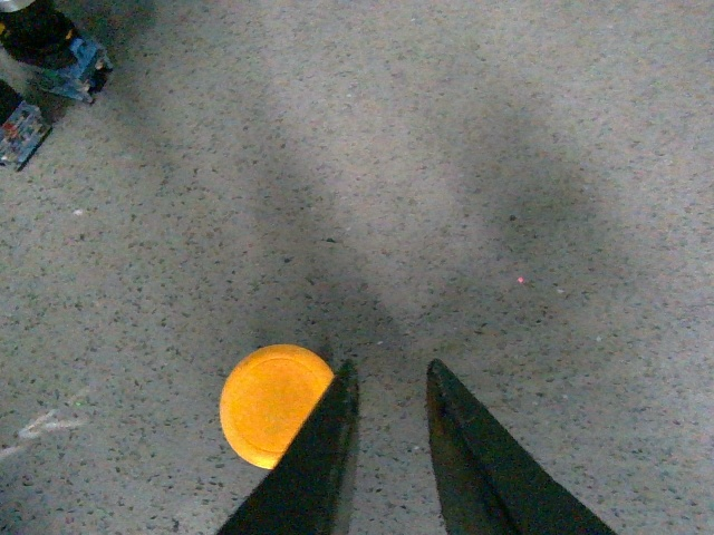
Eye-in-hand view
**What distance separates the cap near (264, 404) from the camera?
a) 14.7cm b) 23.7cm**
a

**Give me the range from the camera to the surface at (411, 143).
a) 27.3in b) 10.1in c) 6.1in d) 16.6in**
b

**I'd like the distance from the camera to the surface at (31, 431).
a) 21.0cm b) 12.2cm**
a

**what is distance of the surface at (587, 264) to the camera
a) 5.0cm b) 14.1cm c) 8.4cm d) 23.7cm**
d

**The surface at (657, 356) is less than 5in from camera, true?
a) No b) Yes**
a

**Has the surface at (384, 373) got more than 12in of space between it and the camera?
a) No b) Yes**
a

